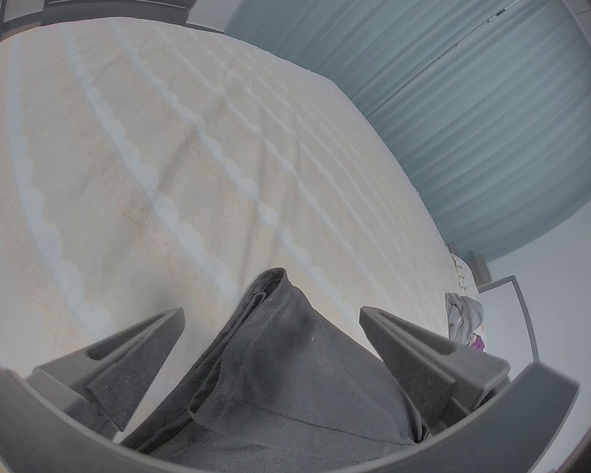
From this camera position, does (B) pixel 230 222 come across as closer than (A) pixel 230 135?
Yes

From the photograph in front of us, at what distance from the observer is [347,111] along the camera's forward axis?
0.730 m

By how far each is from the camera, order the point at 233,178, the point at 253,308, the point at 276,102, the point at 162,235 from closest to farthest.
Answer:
the point at 162,235, the point at 253,308, the point at 233,178, the point at 276,102

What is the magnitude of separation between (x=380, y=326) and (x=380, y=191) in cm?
45.2

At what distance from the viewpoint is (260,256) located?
155 mm

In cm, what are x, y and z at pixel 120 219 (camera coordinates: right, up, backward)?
(-10.6, 0.8, -8.8)

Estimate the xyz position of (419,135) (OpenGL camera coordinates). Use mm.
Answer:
(944, 719, -1183)

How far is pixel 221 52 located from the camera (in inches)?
10.03

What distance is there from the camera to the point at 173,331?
7.8 cm

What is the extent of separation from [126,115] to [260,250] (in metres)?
0.168

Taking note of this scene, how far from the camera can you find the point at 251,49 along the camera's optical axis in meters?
0.372

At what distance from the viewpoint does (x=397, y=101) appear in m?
1.108

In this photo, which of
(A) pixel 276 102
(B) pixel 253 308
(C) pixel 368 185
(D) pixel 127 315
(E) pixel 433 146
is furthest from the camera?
(E) pixel 433 146

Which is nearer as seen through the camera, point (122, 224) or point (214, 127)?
point (122, 224)

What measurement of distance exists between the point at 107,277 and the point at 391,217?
1.660 ft

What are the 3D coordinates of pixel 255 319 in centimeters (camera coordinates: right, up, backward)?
(-2.7, -5.9, -12.7)

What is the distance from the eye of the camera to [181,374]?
8.6 centimetres

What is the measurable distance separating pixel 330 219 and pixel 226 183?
14.2 cm

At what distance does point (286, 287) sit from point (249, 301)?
0.033m

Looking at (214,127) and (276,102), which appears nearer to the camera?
(214,127)

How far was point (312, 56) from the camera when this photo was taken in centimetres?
112.1

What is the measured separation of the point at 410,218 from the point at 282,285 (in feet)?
2.027

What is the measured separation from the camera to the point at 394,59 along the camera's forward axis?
0.932 metres
